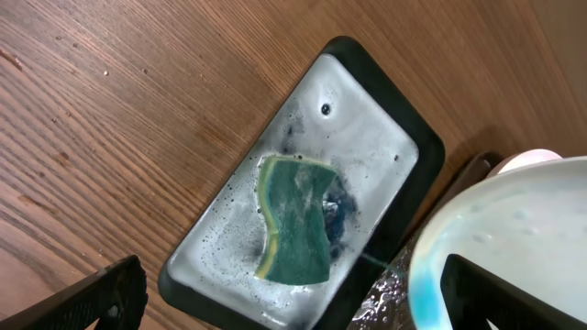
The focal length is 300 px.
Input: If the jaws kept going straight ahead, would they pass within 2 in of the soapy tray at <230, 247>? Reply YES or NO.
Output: NO.
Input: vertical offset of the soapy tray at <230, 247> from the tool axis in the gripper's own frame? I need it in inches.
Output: The gripper's vertical error to the soapy tray at <230, 247>, expressed in its own frame, is 5 in down.
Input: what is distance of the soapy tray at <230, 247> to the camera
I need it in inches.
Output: From the viewpoint of this photo, the soapy tray at <230, 247> is 11 in away.
